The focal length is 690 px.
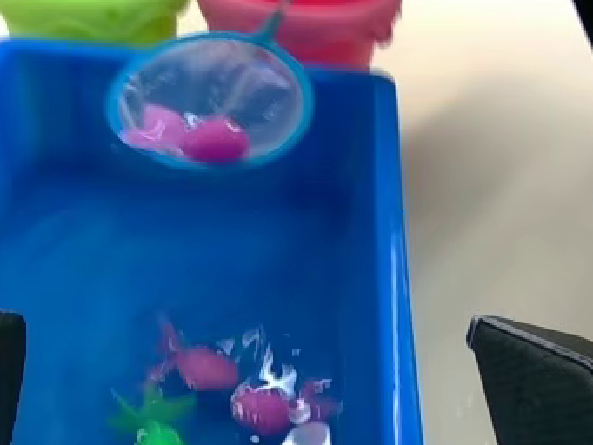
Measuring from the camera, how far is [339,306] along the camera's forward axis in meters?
0.27

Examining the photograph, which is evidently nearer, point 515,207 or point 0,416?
point 0,416

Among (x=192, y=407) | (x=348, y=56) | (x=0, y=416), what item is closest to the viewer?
(x=0, y=416)

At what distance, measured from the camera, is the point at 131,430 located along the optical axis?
230 mm

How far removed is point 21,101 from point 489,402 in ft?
0.92

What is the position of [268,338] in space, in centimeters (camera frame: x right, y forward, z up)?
(-1.1, 26.5, -4.5)

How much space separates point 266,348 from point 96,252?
93 millimetres

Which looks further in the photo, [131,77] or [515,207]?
[515,207]

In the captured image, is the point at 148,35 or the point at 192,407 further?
the point at 148,35

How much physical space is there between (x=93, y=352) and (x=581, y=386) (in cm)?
21.4

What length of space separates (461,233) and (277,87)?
13.9 cm

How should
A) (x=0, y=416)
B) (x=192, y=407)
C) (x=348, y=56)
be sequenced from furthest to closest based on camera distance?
(x=348, y=56)
(x=192, y=407)
(x=0, y=416)

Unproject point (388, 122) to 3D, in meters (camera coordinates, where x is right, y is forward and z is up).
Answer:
(0.036, 0.286, 0.040)

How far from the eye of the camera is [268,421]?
23.2 centimetres

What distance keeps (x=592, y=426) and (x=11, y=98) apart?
29.9 centimetres

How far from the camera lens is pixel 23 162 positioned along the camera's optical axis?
1.065 feet

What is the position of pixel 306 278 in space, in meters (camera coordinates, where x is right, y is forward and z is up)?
(0.004, 0.292, -0.024)

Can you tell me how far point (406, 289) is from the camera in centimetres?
21.9

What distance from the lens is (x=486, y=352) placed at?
0.10 metres

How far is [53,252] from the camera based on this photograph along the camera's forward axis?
0.973 feet

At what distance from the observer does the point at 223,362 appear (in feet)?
0.82

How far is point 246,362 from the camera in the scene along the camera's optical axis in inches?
10.06

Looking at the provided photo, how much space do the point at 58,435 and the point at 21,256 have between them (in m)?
0.10
